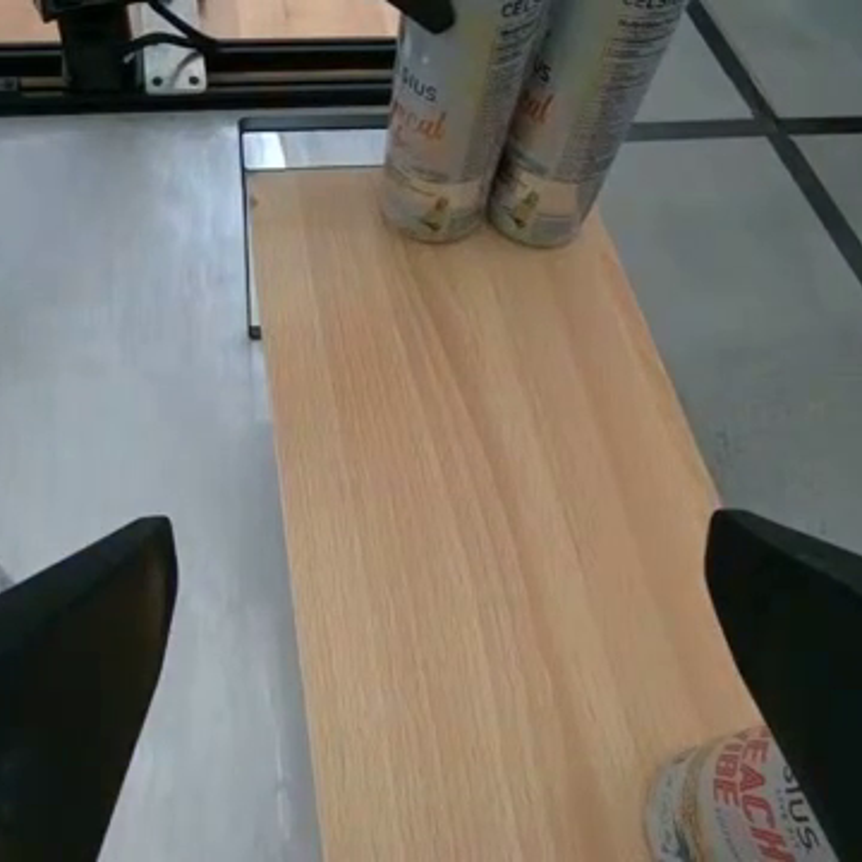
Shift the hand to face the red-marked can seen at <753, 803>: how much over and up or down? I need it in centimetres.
Move 9.7 cm right and 11.8 cm down to align with the red-marked can seen at <753, 803>.
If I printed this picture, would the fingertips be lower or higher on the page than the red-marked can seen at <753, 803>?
The fingertips are higher in the picture.
